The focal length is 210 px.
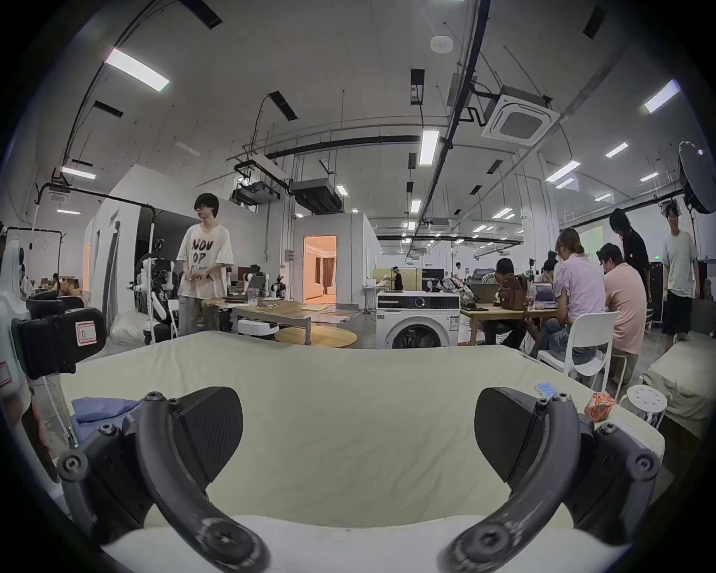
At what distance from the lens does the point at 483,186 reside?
710.0cm

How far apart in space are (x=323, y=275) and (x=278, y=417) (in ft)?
20.96

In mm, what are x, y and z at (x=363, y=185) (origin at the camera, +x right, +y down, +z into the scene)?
(222, -4079, 7966)

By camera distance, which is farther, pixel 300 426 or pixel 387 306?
pixel 387 306

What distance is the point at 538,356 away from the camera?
1.04 metres

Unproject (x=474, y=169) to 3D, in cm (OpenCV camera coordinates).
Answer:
(433.6, -436.0, 637.0)

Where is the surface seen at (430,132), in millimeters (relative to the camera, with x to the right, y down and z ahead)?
(1192, -2549, 2766)

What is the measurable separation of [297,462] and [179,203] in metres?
5.20

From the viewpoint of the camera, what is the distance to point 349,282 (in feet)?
21.18

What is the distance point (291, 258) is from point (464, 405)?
658.1 centimetres

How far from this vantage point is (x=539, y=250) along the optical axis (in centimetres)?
460.8

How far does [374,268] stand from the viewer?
782.8 cm

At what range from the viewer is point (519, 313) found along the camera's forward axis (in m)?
1.19

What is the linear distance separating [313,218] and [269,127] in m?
3.22

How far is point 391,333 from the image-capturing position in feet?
4.66

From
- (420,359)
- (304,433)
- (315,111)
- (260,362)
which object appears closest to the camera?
(304,433)

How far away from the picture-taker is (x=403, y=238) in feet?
26.57

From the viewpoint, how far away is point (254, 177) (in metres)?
5.01

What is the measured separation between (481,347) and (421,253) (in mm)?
7377

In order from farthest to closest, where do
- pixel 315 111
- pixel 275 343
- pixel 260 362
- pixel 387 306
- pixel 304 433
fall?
pixel 315 111, pixel 387 306, pixel 275 343, pixel 260 362, pixel 304 433

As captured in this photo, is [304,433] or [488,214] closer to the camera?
[304,433]

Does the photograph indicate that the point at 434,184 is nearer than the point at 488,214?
Yes

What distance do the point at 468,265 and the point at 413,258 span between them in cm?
221.5
